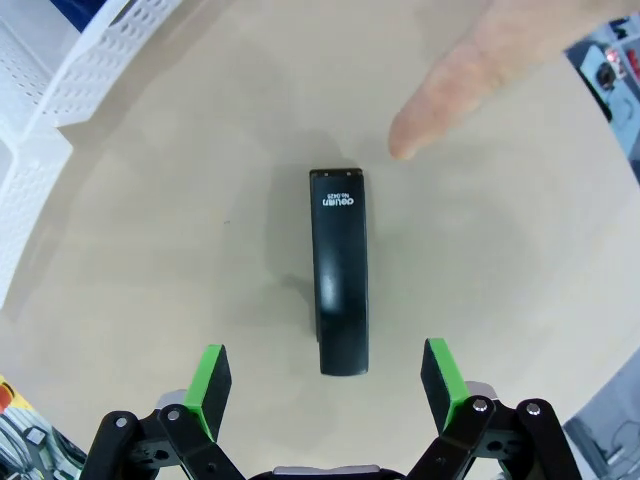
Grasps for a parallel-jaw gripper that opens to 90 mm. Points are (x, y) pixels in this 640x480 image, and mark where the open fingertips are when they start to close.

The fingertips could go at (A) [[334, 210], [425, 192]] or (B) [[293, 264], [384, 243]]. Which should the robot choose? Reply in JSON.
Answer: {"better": "B", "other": "finger_hits_object"}

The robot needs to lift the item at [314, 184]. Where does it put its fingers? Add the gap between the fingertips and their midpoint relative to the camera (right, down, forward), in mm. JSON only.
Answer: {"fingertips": [[297, 263], [382, 259]], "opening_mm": 51, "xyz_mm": [12, 8, 216]}

